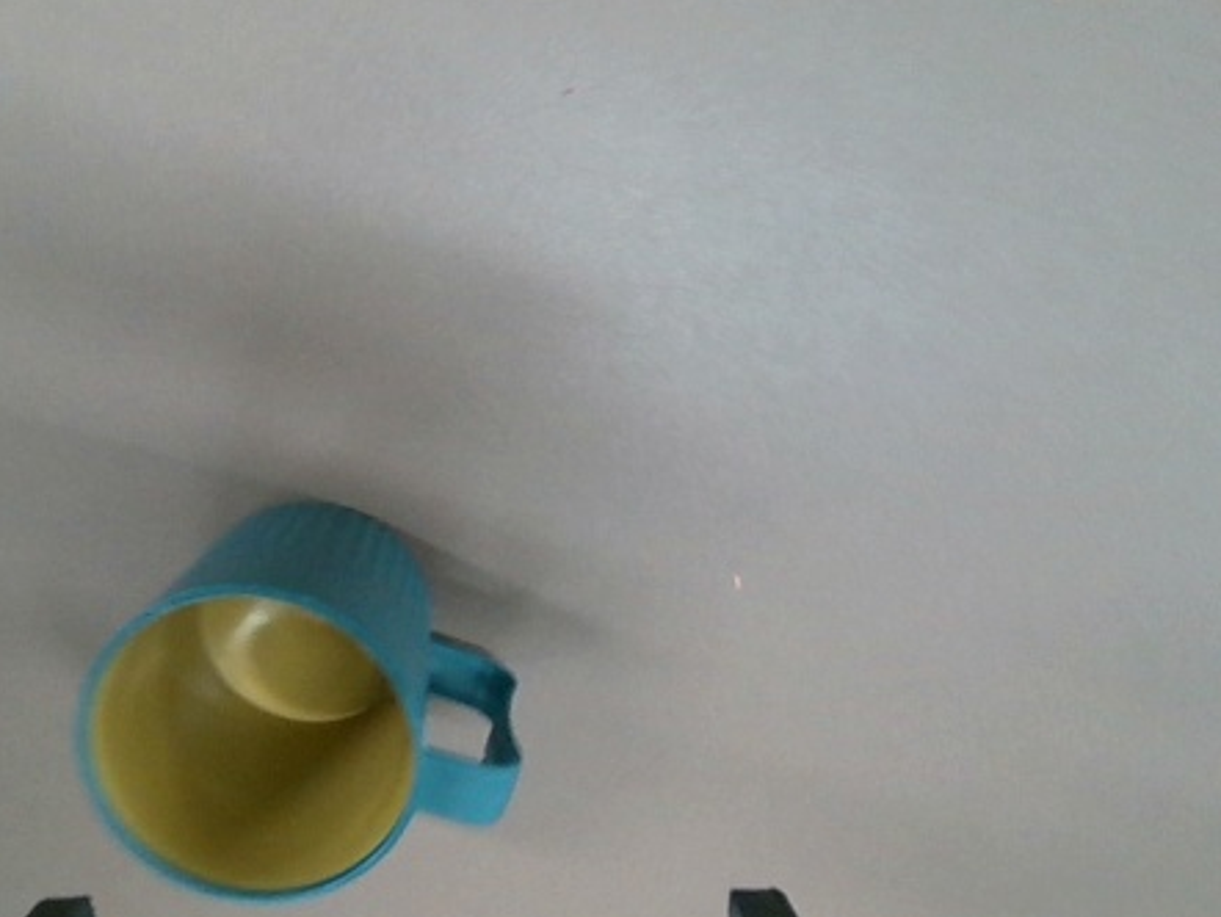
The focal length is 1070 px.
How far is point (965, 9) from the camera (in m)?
0.286
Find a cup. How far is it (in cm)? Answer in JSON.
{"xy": [261, 763], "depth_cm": 31.2}
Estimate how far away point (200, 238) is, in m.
0.305
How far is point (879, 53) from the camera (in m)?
0.289
